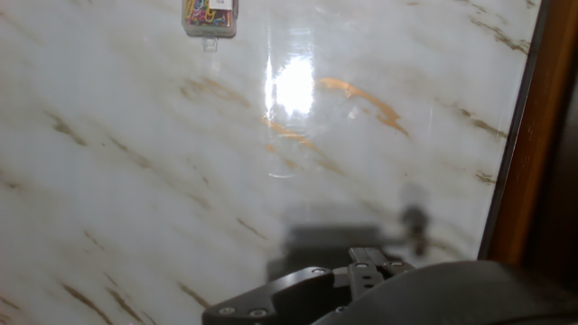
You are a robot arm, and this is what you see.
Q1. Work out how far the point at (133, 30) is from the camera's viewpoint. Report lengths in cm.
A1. 42.7 cm

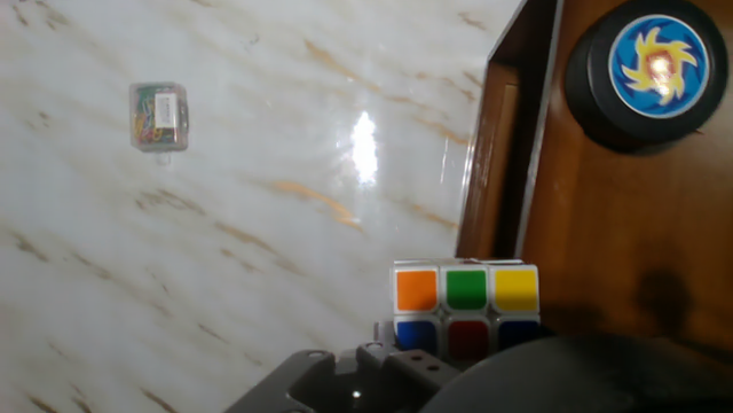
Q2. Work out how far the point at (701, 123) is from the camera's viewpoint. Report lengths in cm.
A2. 25.6 cm

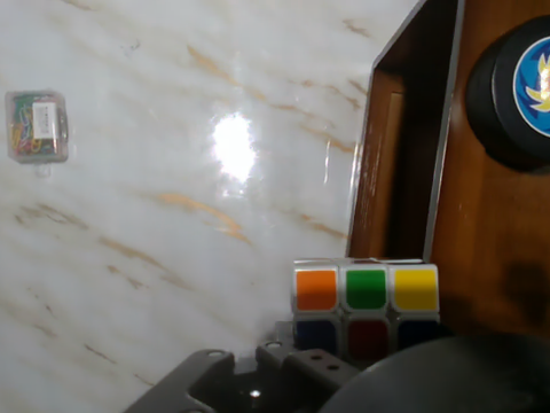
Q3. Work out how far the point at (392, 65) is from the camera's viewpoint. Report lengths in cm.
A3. 51.8 cm

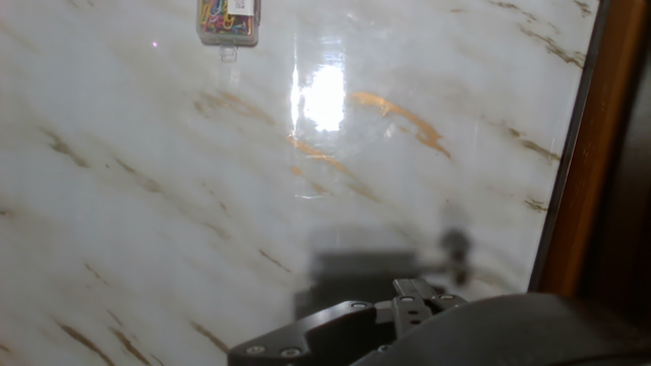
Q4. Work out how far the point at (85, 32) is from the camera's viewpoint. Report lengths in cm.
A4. 42.4 cm

